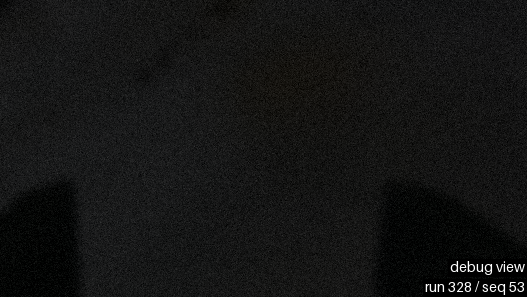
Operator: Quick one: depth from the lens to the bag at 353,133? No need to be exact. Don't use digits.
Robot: twenty-nine centimetres
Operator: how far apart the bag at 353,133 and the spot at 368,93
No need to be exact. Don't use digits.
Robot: three centimetres
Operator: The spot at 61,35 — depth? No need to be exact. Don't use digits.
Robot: thirty-one centimetres
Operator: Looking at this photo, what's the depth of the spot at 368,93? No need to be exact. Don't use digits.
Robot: thirty-one centimetres
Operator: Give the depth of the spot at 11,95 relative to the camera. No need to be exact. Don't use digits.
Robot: twenty-seven centimetres
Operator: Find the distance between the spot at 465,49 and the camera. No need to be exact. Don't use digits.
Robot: thirty-two centimetres
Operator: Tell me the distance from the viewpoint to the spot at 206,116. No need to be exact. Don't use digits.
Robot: thirty-one centimetres
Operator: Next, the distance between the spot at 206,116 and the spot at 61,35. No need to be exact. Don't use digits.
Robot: ten centimetres
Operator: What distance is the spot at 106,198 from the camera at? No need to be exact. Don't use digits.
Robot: twenty-eight centimetres
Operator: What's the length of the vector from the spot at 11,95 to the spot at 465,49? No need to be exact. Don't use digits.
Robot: twenty-five centimetres
